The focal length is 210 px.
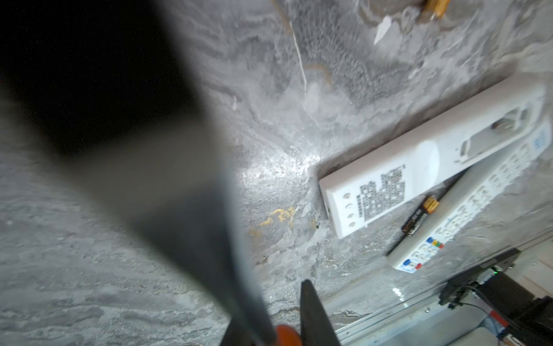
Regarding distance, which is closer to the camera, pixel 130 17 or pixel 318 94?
pixel 130 17

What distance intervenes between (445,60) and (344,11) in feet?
0.278

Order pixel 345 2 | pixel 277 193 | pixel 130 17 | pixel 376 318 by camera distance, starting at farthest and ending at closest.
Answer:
pixel 376 318 → pixel 277 193 → pixel 345 2 → pixel 130 17

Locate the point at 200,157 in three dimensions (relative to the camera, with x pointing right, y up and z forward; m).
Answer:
(-0.040, 0.007, 0.109)

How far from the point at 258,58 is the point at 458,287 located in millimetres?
495

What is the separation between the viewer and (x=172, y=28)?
0.083 metres

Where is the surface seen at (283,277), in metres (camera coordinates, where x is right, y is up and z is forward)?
(0.006, -0.087, 0.184)

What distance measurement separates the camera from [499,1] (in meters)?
0.129

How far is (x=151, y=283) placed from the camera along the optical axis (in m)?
0.137

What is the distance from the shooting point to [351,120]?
0.132 meters

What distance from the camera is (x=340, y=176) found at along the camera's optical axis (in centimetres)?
13.7

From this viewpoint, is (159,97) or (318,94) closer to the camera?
(159,97)

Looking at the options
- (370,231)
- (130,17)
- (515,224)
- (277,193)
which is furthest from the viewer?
(515,224)

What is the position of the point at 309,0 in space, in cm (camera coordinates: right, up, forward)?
(1.5, 7.3, 9.4)

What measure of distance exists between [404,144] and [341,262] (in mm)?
125

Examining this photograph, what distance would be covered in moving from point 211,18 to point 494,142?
0.707 ft

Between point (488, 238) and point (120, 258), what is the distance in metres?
0.485

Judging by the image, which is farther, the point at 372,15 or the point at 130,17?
the point at 372,15

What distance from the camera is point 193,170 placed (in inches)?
4.37

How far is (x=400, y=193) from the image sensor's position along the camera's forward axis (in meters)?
0.150

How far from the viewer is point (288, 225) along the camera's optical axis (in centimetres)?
15.6

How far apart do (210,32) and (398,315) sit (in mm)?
456

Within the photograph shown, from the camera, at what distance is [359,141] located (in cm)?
14.2
